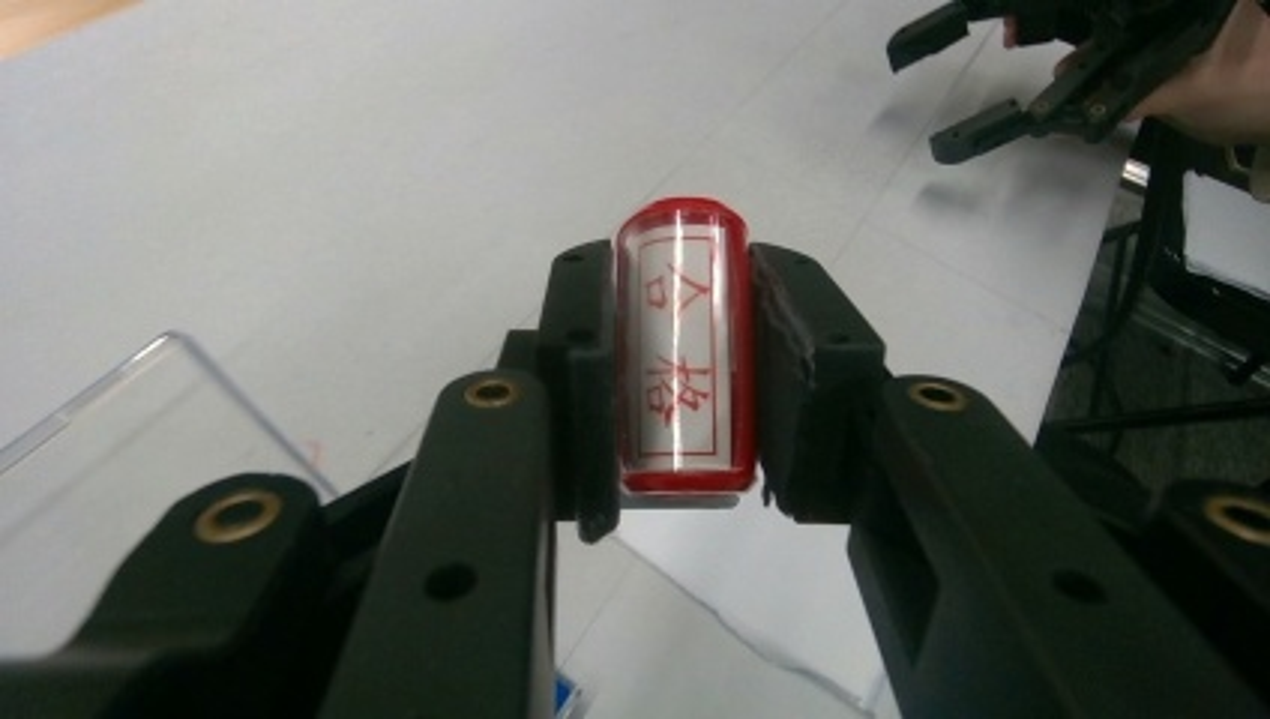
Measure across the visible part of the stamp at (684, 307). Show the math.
True size ≈ 4.9 cm
Opposite edges: (684, 199), (684, 501)
Size in pixels = 501 - 199 = 302 px
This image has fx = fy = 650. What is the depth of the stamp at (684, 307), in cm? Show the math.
Distance from the camera = focal length × true size / size in pixels = 650 × 4.9 / 302 = 10.5 cm
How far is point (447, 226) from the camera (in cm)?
29.5
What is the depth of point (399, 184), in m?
0.31
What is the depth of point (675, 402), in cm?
10.2
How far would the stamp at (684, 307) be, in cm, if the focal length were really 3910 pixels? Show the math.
Distance from the camera = focal length × true size / size in pixels = 3910 × 4.9 / 302 = 63.4 cm
